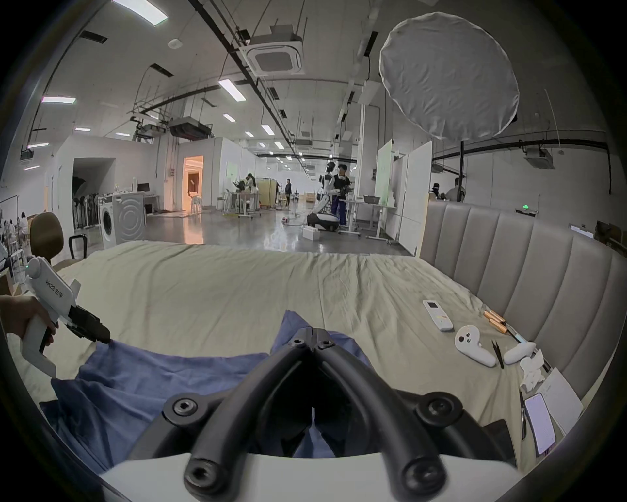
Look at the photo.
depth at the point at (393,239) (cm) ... 358.5
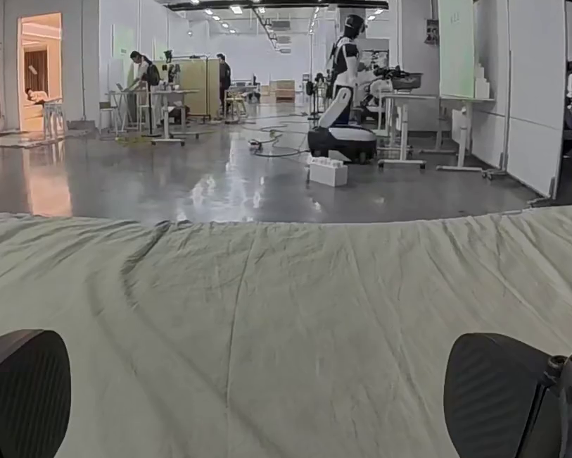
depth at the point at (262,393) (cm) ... 45.5
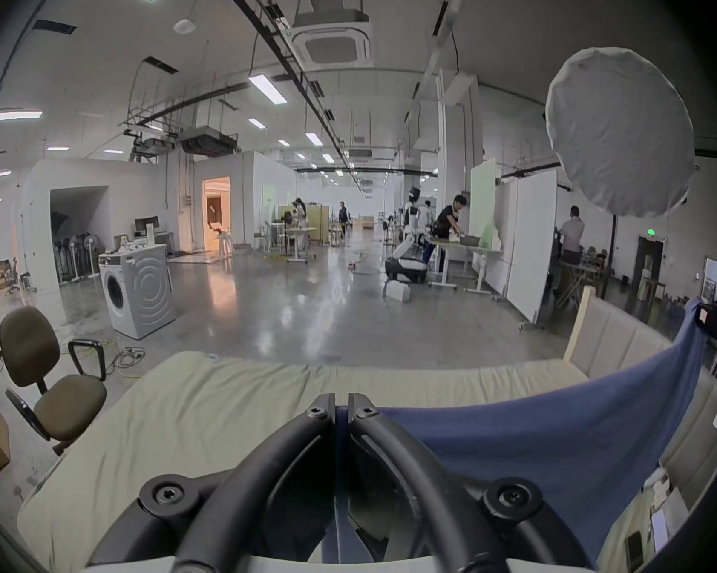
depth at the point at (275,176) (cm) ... 680.8
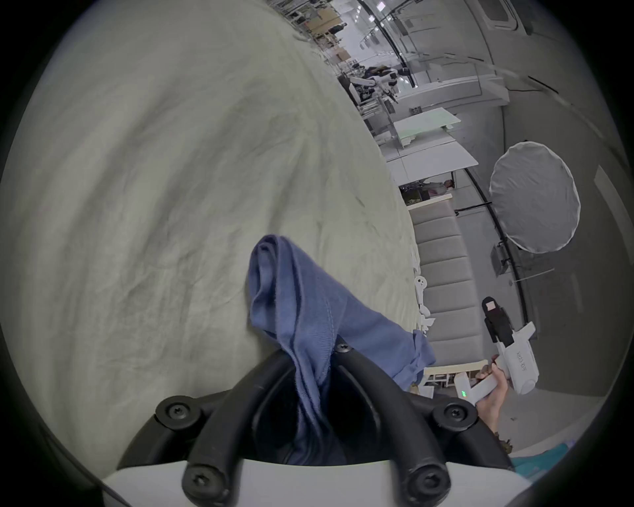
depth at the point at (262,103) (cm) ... 13.8
